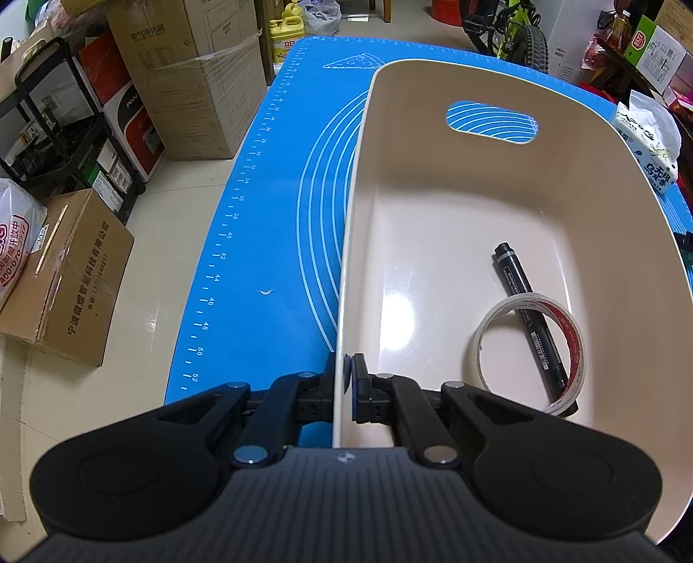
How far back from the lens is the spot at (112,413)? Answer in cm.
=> 58.8cm
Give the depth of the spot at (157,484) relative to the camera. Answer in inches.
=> 1.7in
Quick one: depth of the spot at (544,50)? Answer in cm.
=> 45.1cm
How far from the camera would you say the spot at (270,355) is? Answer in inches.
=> 8.5in
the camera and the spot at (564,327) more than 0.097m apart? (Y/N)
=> Y
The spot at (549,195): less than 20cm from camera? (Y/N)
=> N
